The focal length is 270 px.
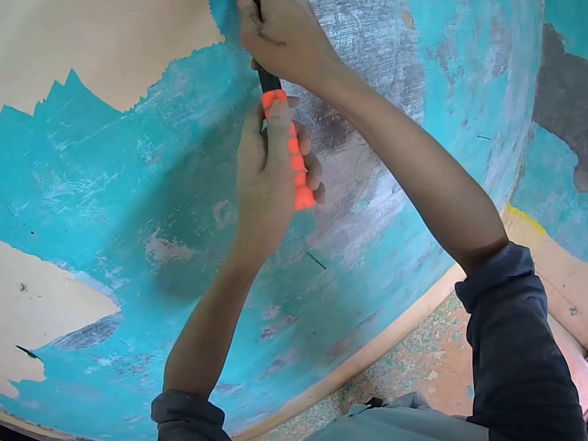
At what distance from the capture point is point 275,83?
0.230 metres

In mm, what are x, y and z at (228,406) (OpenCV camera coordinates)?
(-280, 775, 921)

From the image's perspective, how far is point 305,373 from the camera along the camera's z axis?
112.2cm

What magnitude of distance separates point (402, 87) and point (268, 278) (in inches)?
19.09

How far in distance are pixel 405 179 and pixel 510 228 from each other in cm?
227.4

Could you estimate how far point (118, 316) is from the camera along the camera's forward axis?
0.402 m

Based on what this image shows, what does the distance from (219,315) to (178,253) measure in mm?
190

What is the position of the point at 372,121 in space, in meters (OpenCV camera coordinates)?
(0.062, -0.079, 0.202)

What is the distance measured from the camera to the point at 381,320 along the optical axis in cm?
126.2

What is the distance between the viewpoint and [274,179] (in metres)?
0.219

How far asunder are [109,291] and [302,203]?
360mm

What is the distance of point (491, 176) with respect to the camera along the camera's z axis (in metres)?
1.079

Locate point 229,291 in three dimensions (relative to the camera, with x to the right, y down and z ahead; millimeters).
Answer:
(-62, 67, 249)

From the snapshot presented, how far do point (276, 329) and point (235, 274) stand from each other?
540 millimetres

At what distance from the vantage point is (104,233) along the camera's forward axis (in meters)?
0.313

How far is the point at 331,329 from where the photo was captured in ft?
3.057

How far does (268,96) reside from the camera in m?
0.230
